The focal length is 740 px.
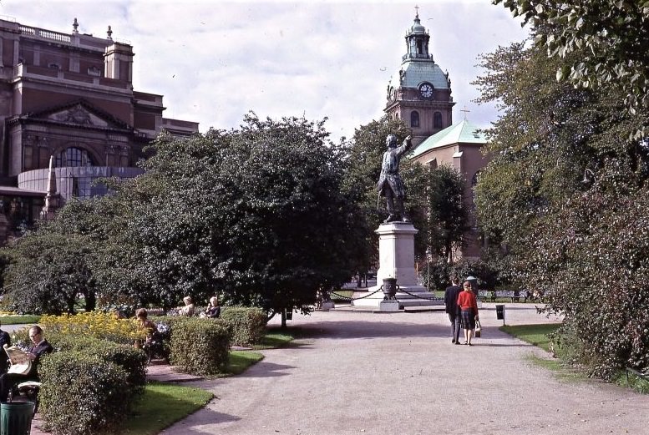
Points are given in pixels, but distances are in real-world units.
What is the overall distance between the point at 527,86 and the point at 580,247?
10.7 m

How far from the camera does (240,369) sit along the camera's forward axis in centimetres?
1421

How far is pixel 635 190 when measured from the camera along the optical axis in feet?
48.8

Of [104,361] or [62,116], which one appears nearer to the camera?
[104,361]

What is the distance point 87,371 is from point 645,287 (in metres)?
8.26

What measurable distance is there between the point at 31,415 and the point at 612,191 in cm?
1172

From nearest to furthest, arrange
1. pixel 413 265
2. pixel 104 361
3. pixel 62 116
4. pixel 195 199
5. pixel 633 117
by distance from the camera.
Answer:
pixel 104 361 < pixel 633 117 < pixel 195 199 < pixel 413 265 < pixel 62 116

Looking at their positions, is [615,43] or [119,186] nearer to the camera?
[615,43]

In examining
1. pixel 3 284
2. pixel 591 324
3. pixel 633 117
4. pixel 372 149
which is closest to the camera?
pixel 591 324

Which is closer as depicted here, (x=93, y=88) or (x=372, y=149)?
(x=372, y=149)

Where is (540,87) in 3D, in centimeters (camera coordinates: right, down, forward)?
(657, -396, 2241)

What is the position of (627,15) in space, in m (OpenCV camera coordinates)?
(4.13, -2.76, 10.05)

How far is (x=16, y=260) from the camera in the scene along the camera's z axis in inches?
1426

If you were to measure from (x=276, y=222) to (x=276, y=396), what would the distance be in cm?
1019

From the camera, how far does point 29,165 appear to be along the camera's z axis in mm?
71000

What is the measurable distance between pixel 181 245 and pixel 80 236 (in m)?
15.0

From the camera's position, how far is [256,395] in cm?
1163

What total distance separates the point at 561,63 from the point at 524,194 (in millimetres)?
6112

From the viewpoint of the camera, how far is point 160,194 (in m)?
25.4

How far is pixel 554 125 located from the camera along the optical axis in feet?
73.7

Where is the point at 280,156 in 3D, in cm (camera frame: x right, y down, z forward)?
(-131, -181, 2188)

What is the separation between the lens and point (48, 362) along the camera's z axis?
905 cm

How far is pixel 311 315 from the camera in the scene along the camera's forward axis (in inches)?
1178
